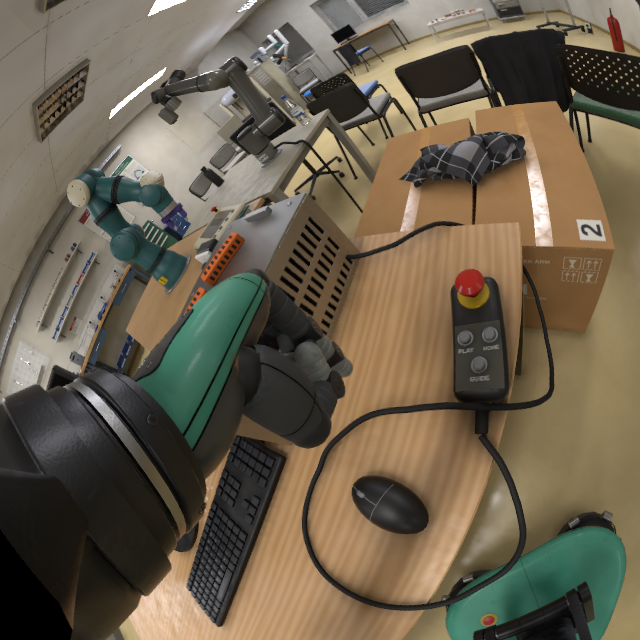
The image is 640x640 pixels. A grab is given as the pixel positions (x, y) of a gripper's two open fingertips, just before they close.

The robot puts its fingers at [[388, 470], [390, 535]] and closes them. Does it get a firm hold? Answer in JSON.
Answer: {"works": true}

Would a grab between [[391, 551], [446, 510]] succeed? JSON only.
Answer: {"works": false, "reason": "slips"}

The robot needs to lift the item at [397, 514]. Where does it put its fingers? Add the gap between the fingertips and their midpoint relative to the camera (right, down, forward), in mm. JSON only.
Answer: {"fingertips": [[372, 529], [408, 478]], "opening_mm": 82, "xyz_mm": [86, 226, 282]}

